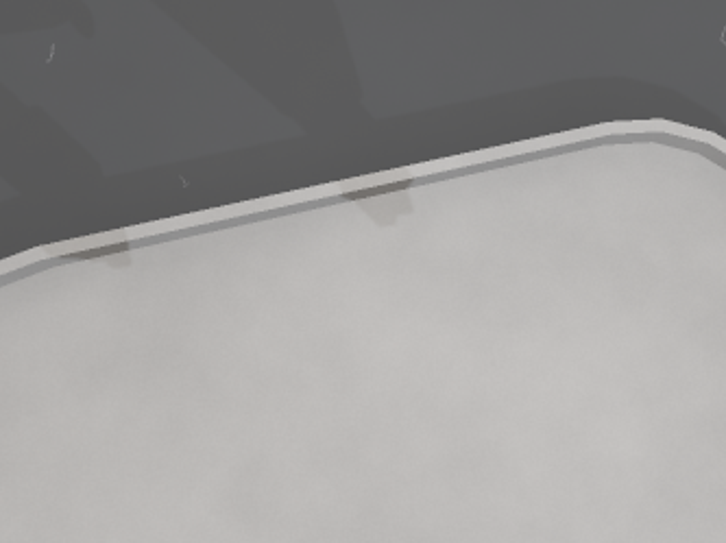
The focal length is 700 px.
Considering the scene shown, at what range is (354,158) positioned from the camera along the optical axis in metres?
0.214

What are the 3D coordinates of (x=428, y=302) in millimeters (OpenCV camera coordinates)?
(19, 9, 199)

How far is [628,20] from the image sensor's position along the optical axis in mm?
221

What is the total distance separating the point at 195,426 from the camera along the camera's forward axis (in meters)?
0.194

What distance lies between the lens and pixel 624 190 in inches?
8.05

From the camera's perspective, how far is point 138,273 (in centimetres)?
20.5

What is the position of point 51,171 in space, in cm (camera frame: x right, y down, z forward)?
(-8.6, -2.7, 21.7)

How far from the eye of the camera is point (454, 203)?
20.6 centimetres

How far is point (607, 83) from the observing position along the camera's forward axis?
216mm

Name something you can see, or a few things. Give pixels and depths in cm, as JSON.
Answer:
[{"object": "tray", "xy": [415, 522], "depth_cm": 18.4}]

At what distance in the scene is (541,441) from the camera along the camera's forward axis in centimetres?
18.7
